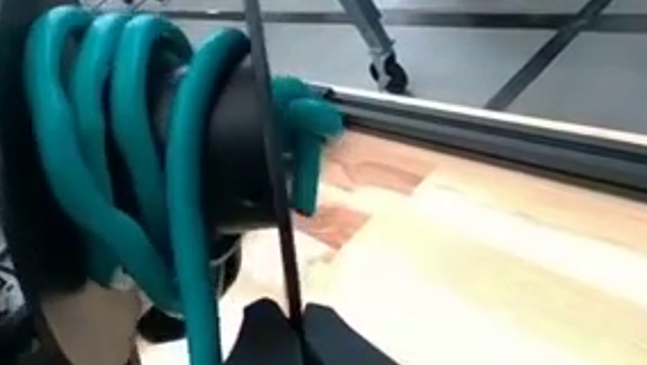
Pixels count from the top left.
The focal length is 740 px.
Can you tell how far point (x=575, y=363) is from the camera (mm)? approximately 341 millimeters
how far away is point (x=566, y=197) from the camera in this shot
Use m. approximately 0.421 meters
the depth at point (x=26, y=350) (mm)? approximately 137 millimeters
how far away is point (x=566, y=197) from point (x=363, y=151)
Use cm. approximately 18.0 centimeters
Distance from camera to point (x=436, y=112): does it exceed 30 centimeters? yes
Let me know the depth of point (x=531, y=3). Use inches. approximately 88.8 inches
